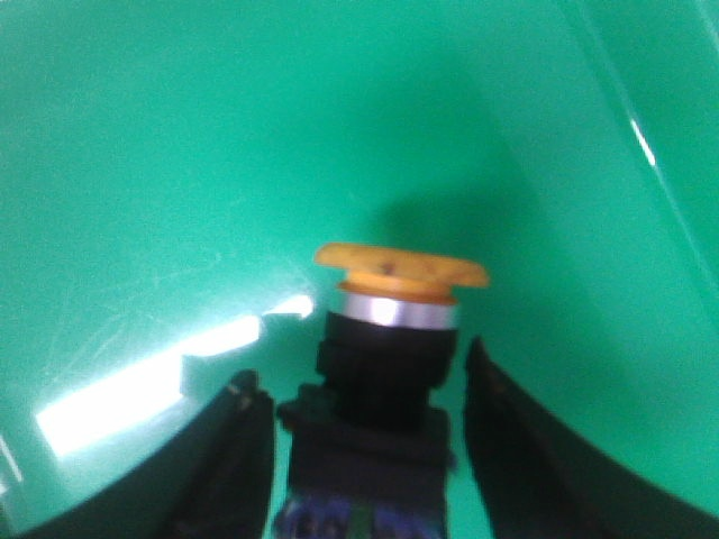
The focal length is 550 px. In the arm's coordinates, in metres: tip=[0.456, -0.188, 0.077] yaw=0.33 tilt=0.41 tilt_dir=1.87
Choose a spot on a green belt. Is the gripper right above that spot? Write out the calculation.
Green belt: at (170, 146)
Spot straight below the gripper: (370, 408)
Gap right in the picture ~ -0.053 m
Gap up in the picture ~ 0.065 m
Picture right, in the arm's axes = (cos(yaw), sin(yaw)) = (cos(0.33), sin(0.33)) = (0.946, 0.324)
Picture up, in the arm's axes = (-sin(yaw), cos(yaw)) = (-0.324, 0.946)
Move = gap right * picture right + gap up * picture up = -0.053 * (0.946, 0.324) + 0.065 * (-0.324, 0.946) = (-0.071, 0.044) m
New position = tip + move = (0.456, -0.188) + (-0.071, 0.044) = (0.385, -0.144) m
Length of the move = sqrt((-0.071)**2 + 0.044**2) = 0.084 m
Lined up (within 0.02 m)? 0.084 >= 0.02, so no
